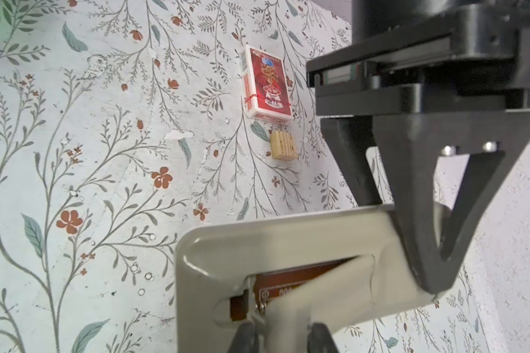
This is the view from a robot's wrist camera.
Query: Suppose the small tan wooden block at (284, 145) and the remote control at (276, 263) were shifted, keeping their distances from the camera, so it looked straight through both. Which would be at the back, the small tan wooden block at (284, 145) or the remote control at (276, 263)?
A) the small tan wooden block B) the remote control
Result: A) the small tan wooden block
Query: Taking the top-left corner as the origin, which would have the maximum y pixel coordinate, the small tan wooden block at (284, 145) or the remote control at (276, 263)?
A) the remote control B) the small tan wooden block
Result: A) the remote control
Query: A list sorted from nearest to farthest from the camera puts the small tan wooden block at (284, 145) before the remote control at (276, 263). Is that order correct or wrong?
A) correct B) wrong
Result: B) wrong
